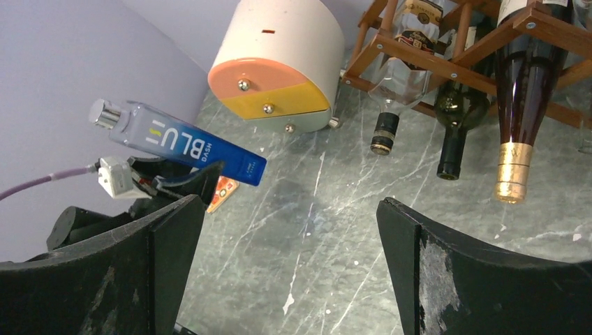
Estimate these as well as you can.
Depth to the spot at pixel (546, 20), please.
around 28.1 centimeters
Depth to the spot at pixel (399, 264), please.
around 11.6 centimeters
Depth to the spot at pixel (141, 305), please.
around 9.4 centimeters
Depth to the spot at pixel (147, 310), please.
around 9.8 centimeters
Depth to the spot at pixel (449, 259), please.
around 7.7 centimeters
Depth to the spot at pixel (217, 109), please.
around 92.0 centimeters
